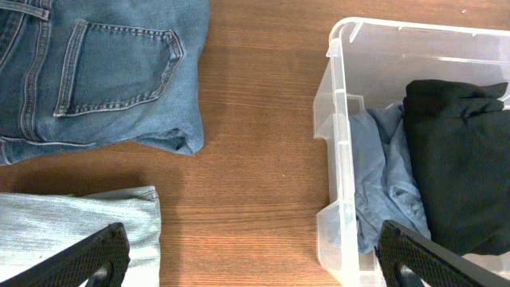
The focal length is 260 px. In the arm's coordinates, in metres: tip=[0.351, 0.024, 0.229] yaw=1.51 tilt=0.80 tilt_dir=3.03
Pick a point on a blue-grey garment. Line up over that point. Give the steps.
Blue-grey garment: at (100, 56)
Going straight down, the gripper lands at: (245, 235)
Offset right in the image ≈ -0.200 m
Offset up in the image ≈ 0.222 m
Image right, in the arm's axes = (cos(yaw), sin(yaw)) = (cos(1.51), sin(1.51)) = (0.061, 0.998)
Image up, in the arm's axes = (-sin(yaw), cos(yaw)) = (-0.998, 0.061)
Move = offset right × image right + offset up × image up = -0.200 × (0.061, 0.998) + 0.222 × (-0.998, 0.061) = (-0.234, -0.186) m
New position = tip + move = (0.351, 0.024) + (-0.234, -0.186) = (0.117, -0.162) m
Length of the move = √((-0.234)² + (-0.186)²) = 0.299 m
Lined up already (within 0.02 m)? 0.299 ≥ 0.02, so no
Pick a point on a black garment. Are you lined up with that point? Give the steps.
Black garment: at (456, 119)
Going straight down, the gripper lands at: (245, 235)
Offset right in the image ≈ 0.256 m
Offset up in the image ≈ 0.137 m
Image right, in the arm's axes = (cos(yaw), sin(yaw)) = (cos(1.51), sin(1.51)) = (0.061, 0.998)
Image up, in the arm's axes = (-sin(yaw), cos(yaw)) = (-0.998, 0.061)
Move = offset right × image right + offset up × image up = 0.256 × (0.061, 0.998) + 0.137 × (-0.998, 0.061) = (-0.121, 0.264) m
New position = tip + move = (0.351, 0.024) + (-0.121, 0.264) = (0.230, 0.288) m
Length of the move = √((-0.121)² + 0.264²) = 0.290 m
Lined up (within 0.02 m)? 0.290 ≥ 0.02, so no
